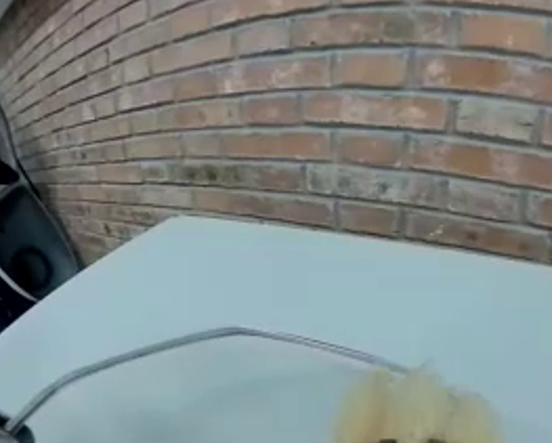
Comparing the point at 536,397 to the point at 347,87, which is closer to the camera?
the point at 536,397

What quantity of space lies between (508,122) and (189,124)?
2.005ft

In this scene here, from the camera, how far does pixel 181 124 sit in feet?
2.415

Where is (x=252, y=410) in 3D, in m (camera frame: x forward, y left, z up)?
(0.220, 0.026, -0.138)

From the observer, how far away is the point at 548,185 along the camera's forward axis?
345mm

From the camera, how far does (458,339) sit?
232 mm

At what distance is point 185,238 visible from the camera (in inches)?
21.21

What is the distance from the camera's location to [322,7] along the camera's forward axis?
1.542 feet

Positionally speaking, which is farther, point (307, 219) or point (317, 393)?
point (307, 219)

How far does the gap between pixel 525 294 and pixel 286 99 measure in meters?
0.481

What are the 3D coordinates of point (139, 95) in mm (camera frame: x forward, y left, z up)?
(788, 331, 296)

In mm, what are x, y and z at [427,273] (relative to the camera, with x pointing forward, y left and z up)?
(335, -172, -58)

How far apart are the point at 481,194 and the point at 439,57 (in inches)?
8.24

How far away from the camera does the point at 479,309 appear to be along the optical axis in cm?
25.9

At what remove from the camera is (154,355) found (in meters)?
0.300

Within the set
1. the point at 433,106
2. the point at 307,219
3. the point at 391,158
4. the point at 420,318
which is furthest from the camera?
the point at 307,219

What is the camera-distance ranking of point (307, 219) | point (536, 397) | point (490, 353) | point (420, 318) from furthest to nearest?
point (307, 219)
point (420, 318)
point (490, 353)
point (536, 397)

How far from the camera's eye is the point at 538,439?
0.126 meters

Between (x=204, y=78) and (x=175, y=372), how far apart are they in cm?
55.6

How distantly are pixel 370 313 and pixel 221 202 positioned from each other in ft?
1.709

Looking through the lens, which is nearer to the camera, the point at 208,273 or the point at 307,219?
the point at 208,273

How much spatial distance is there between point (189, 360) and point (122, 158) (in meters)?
0.782

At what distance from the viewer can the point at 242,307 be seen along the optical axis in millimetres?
344
